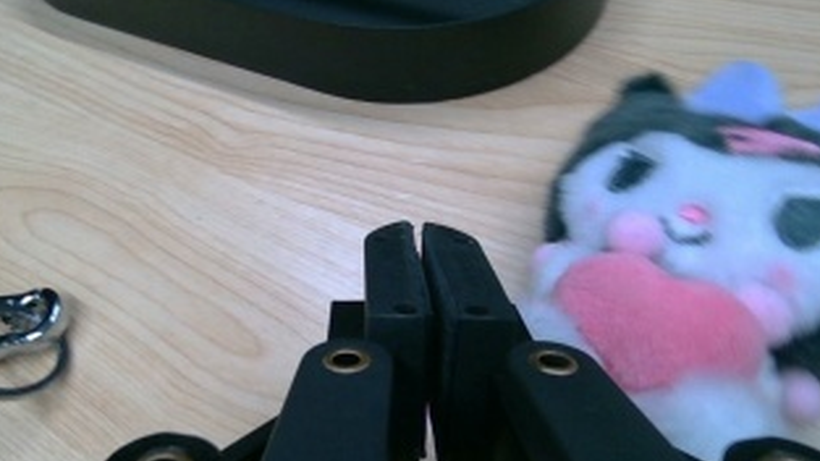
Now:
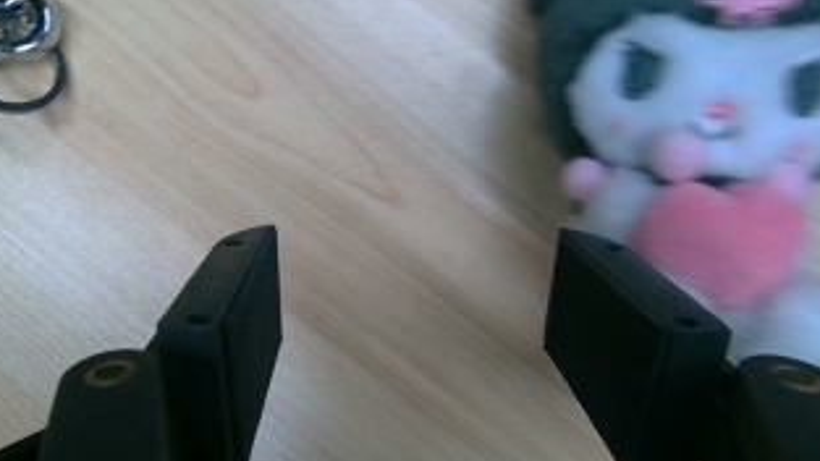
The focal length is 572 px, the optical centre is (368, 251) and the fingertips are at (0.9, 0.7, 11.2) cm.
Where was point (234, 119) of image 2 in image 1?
[234, 381]
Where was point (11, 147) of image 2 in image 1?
out of view
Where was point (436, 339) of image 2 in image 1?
out of view
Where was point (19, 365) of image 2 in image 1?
out of view
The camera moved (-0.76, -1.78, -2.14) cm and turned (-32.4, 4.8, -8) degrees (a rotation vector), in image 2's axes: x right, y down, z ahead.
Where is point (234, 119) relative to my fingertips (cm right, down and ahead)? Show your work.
Same point in image 1: (234, 381)
Lens distortion: small
Corrected for the turn = (234, 381) rotated by (32.4, -4.8, 8) degrees = (180, 21)
Shift in y = 21 - 119 = -98 px
Pixels from centre = 21 - 251 = -230 px
Depth = (focal length * move down - pixels from centre * move ahead) / shift = (572 * (-1.78) - (-230) * (-2.14)) / (-98) = (-1018.16 - 492.2) / (-98) = -1510.36 / (-98) = 15.4 cm
Right of the camera = (x - centre x) * depth / focal length = (234 - 368) * 15.4 / 572 = -3.6 cm
Down from the camera = (y - centre y) * depth / focal length = (119 - 251) * 15.4 / 572 = -3.6 cm
From the fingertips = (right, down, depth) - fingertips = (-3.6, -3.6, 15.4) - (0.9, 0.7, 11.2) = (-4.5, -4.3, 4.2) cm
Between the fingers? no
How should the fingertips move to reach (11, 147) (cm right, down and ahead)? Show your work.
Same point in image 1: out of view, so can't triangulate
Depth by eye ≈ 15.7 cm
Right of the camera = (x - centre x) * depth / focal length = (11 - 368) * 15.7 / 572 = -9.8 cm
Down from the camera = (y - centre y) * depth / focal length = (147 - 251) * 15.7 / 572 = -2.9 cm
From the fingertips = (right, down, depth) - fingertips = (-9.8, -2.9, 15.7) - (0.9, 0.7, 11.2) = (-10.7, -3.6, 4.5) cm
Between the fingers? no
